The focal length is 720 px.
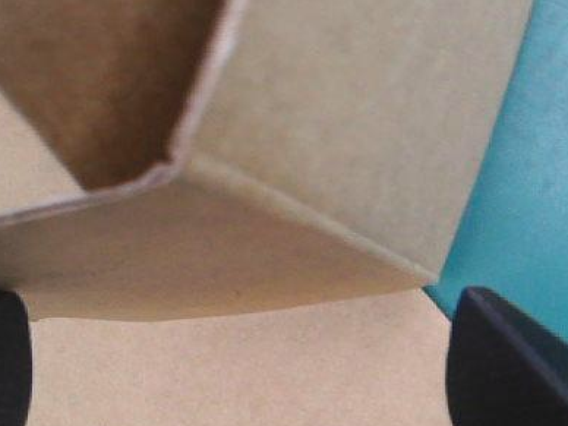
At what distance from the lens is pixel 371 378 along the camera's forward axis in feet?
0.845

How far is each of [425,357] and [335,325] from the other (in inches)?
1.24

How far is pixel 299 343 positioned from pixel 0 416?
0.544 feet

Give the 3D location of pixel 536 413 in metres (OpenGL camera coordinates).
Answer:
(0.031, -0.025, -0.097)

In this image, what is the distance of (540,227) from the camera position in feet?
0.791

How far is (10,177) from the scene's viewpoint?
31.0 cm

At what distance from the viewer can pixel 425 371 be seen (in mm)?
252

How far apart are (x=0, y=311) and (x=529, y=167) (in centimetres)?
18.3

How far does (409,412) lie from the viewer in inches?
9.97

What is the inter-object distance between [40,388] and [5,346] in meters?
0.210

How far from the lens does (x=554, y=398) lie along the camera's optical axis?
0.300ft

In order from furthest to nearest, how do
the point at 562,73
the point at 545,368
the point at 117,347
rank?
the point at 117,347
the point at 562,73
the point at 545,368

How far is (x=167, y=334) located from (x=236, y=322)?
30 mm

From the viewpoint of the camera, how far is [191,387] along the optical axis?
28.0 centimetres

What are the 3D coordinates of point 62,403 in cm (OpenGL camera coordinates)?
(-9.1, -7.8, -29.9)

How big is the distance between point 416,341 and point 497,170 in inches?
2.48

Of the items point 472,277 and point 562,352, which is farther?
point 472,277

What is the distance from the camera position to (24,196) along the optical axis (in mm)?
309

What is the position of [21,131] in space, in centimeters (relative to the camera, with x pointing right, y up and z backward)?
(-11.6, 3.6, -31.1)

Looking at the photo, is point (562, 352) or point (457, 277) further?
point (457, 277)

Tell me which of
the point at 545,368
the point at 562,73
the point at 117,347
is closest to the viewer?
the point at 545,368

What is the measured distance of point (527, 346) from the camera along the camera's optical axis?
0.102 metres

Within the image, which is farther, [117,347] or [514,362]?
[117,347]
